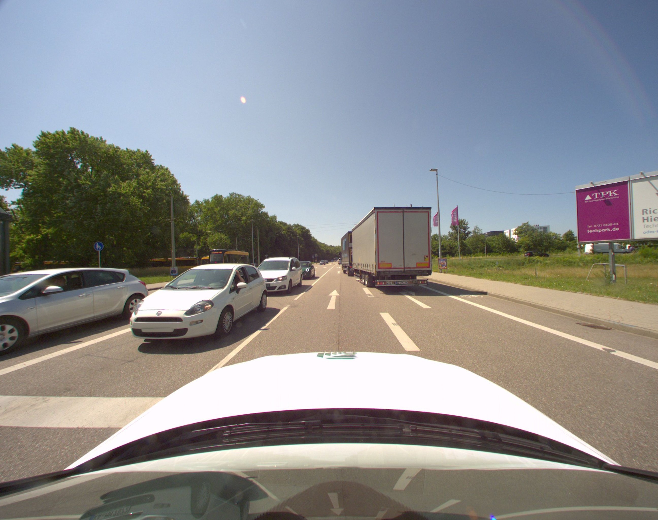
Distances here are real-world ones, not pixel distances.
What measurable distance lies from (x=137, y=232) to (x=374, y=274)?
46.0 metres

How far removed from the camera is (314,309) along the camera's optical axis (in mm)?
7568

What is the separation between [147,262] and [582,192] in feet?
186

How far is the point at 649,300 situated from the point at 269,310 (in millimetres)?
10806

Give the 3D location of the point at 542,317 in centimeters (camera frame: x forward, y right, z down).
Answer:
(636, 539, 149)

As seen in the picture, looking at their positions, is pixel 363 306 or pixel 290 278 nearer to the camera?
pixel 363 306

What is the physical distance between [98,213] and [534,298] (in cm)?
3901

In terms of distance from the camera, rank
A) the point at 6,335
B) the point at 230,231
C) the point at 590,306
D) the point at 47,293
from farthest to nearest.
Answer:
the point at 230,231
the point at 590,306
the point at 47,293
the point at 6,335

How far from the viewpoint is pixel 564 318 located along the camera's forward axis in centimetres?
620

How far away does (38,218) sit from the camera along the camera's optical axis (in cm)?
2827

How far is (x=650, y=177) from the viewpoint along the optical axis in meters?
14.9

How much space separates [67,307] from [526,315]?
10860mm

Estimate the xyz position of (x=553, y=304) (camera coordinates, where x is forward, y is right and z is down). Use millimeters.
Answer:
(7376, 6578, 1354)

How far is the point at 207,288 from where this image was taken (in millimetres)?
4911

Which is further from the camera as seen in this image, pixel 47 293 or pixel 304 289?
pixel 304 289

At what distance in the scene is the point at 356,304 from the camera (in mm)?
8372

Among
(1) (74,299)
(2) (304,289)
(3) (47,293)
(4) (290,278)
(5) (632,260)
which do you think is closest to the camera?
(3) (47,293)

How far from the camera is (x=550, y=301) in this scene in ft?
25.7

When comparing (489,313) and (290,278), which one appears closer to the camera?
(489,313)

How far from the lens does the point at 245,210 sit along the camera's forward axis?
74656mm

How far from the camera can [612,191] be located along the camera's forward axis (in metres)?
16.1

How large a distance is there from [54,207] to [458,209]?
6368cm

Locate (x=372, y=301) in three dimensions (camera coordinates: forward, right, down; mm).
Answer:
(9056, 1421, 1549)
